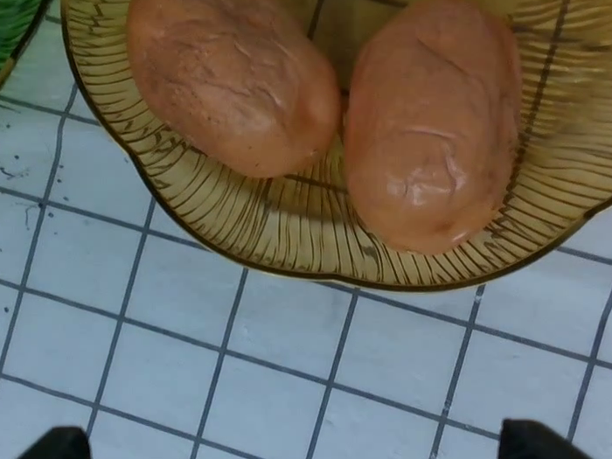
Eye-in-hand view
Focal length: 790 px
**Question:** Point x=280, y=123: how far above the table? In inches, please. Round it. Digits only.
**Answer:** 2

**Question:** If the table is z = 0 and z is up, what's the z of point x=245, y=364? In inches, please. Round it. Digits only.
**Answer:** 0

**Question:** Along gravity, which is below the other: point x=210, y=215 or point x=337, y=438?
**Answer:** point x=337, y=438

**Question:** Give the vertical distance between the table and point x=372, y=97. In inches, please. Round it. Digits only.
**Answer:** 2

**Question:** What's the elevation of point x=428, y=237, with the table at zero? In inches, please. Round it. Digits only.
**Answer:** 2

